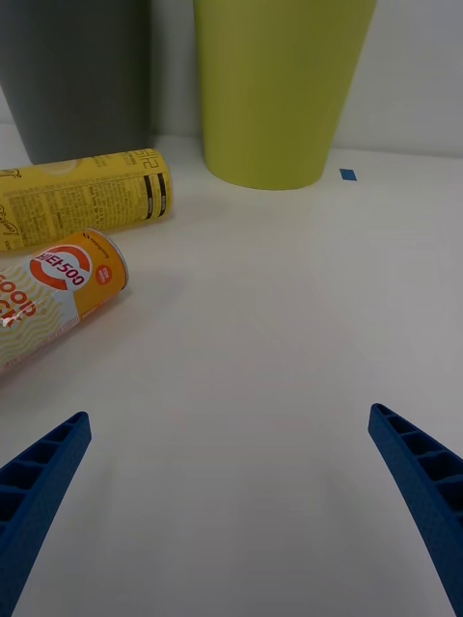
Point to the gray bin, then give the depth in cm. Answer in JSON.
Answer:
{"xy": [77, 77], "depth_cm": 37.9}

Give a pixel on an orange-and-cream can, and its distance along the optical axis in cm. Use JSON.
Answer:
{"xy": [61, 289], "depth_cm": 22.9}

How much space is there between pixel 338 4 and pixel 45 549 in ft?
1.421

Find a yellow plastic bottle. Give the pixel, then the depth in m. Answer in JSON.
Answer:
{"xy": [87, 195], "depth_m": 0.316}

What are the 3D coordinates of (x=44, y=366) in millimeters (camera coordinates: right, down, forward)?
(-117, 36, 239)

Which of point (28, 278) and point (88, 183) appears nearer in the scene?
point (28, 278)

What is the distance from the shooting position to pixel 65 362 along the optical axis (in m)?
0.242

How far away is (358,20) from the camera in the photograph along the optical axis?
1.122 ft

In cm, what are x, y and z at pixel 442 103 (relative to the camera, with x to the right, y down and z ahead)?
(30.2, -29.4, 53.4)

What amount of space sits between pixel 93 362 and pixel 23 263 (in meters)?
0.074

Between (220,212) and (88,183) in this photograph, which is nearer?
(88,183)

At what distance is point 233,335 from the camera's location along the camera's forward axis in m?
0.269

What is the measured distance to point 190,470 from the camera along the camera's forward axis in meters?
0.195

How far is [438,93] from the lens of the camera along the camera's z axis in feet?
1.723

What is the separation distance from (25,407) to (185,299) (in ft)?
0.430

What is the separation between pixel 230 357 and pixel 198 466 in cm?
7.8

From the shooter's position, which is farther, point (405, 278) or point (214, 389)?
point (405, 278)

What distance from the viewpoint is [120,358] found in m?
0.248

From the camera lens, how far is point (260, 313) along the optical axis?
288mm

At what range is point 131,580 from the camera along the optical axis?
0.519 feet

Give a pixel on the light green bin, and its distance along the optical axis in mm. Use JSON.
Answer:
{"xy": [279, 87], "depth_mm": 367}
